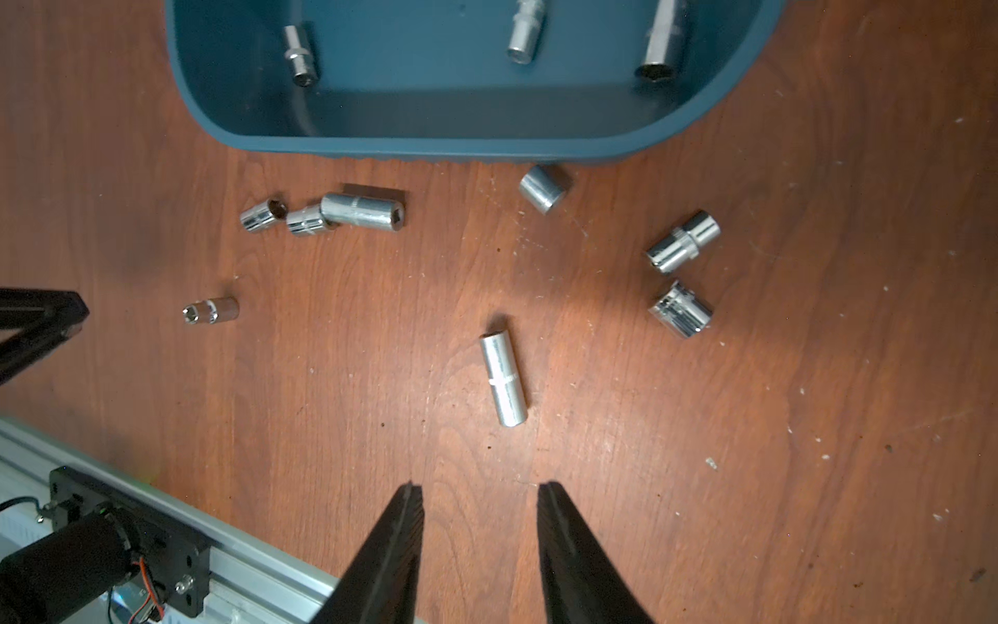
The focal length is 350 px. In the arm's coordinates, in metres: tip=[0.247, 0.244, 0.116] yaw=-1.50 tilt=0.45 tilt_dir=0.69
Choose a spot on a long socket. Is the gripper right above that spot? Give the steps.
Long socket: pixel (503, 380)
Where the gripper would land: (540, 387)
Offset right in the image ≈ -0.019 m
Offset up in the image ≈ 0.005 m
Image right, in the arm's axes = (cos(yaw), sin(yaw)) = (cos(-1.50), sin(-1.50)) = (0.071, -0.997)
Image up, in the arm's axes = (-sin(yaw), cos(yaw)) = (0.997, 0.071)
Move = offset right × image right + offset up × image up = -0.019 × (0.071, -0.997) + 0.005 × (0.997, 0.071) = (0.004, 0.019) m
New position = tip + move = (0.247, 0.244) + (0.004, 0.019) = (0.251, 0.263) m
Distance to move = √(0.004² + 0.019²) = 0.019 m
Lined up (within 0.02 m)? 0.019 < 0.02, so yes
